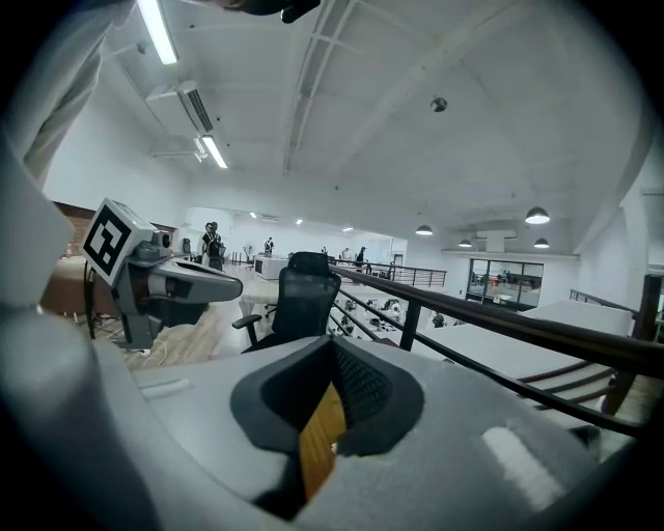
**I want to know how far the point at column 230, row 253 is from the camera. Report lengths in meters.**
3.926 meters.

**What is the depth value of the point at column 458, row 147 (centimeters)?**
203.5 centimeters.

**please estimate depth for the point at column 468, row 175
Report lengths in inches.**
103.5 inches.

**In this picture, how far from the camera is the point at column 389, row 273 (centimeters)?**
519.4 centimeters.

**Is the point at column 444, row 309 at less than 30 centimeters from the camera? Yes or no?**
No.

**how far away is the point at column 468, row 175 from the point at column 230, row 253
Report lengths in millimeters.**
6304 millimeters.

